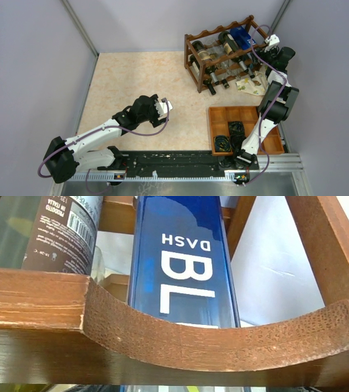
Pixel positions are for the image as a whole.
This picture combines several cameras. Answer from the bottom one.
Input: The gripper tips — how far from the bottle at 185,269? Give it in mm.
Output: roughly 62 mm
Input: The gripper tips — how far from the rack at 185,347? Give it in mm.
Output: roughly 62 mm
